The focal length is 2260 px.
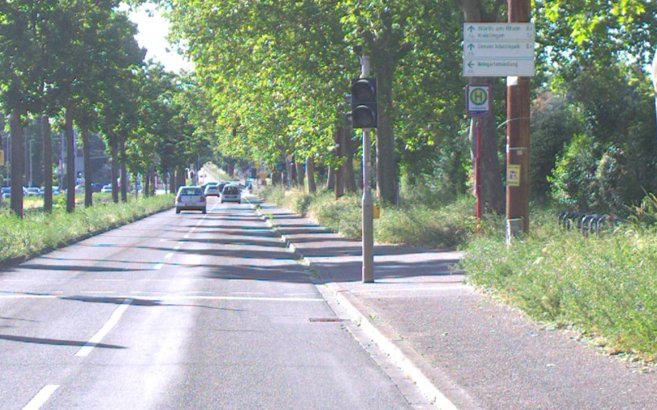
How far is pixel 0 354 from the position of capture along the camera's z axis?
19479 millimetres

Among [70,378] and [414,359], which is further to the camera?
[414,359]

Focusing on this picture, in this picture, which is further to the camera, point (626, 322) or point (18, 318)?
point (18, 318)

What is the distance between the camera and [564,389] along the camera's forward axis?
15.3m

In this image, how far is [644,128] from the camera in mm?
58883

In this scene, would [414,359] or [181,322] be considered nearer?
[414,359]

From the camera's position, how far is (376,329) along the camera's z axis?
75.7ft

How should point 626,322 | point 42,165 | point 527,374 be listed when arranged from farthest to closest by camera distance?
point 42,165, point 626,322, point 527,374

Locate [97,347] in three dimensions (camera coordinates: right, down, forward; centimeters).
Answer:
(-207, 127, 2023)

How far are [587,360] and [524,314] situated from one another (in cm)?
549

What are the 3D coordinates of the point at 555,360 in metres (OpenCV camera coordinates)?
(1.77, 1.20, 17.69)

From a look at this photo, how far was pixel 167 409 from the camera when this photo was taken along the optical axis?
49.1 ft

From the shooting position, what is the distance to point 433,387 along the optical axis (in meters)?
16.8

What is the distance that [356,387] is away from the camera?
16.8 meters

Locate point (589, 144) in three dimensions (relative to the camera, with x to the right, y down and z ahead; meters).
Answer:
(7.99, -1.84, 69.53)

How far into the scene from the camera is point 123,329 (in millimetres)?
22383

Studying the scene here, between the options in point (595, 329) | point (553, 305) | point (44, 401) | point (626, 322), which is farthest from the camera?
point (553, 305)

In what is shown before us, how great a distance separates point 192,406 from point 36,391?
1.47 meters

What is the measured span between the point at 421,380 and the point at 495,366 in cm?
57

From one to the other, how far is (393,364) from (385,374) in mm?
939

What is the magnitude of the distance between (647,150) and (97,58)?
56.5ft

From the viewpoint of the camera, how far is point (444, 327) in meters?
21.4

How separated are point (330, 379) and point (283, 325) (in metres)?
6.10
